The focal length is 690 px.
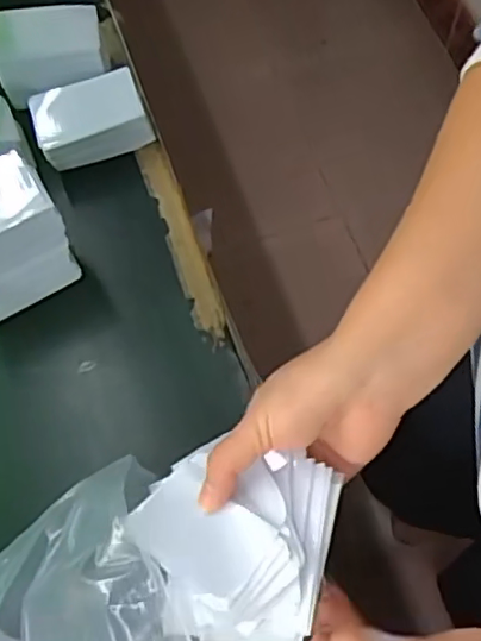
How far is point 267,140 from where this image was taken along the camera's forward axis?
1.490 m

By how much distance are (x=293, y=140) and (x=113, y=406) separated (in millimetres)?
1077

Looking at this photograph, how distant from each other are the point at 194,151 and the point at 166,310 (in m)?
0.964

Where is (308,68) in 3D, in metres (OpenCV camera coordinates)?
(0.151, -0.560, 1.559)

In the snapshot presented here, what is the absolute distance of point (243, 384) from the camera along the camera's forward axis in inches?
20.37

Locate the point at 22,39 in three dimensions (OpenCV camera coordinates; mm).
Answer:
(-184, -236, 586)

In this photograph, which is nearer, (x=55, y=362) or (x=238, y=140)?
(x=55, y=362)

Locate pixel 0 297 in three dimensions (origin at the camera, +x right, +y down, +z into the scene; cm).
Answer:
(-18.4, -1.7, 52.5)

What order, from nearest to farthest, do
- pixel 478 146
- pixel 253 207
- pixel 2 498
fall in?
pixel 478 146, pixel 2 498, pixel 253 207

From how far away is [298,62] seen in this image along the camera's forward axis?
1.550 metres

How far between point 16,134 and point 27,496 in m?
0.294

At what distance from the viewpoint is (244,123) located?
1.473 m

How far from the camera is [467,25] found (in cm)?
162.0

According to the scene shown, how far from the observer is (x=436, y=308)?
348mm

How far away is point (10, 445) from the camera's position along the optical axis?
0.539 metres

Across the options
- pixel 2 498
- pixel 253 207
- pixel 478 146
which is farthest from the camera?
pixel 253 207

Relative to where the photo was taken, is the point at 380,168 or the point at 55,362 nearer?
the point at 55,362

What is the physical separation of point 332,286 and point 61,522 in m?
1.142

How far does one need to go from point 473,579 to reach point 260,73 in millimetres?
1086

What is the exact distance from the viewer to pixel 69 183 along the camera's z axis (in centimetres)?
60.1

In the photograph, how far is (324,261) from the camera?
147.3 centimetres

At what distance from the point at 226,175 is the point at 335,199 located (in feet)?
0.773

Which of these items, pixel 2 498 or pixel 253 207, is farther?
pixel 253 207
